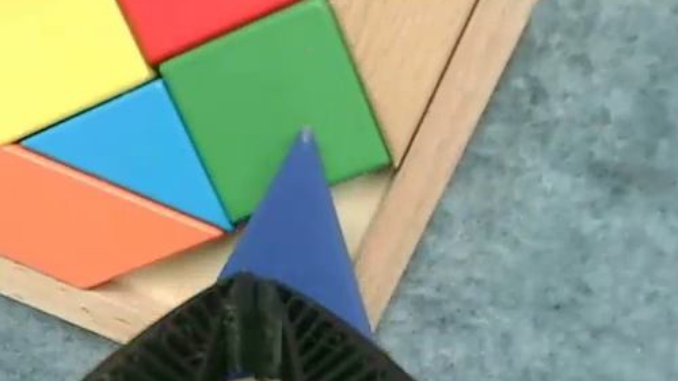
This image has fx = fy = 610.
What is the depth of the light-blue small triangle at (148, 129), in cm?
12.4
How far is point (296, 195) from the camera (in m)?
0.113
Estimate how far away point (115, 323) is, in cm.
13.4
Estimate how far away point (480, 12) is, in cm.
11.1
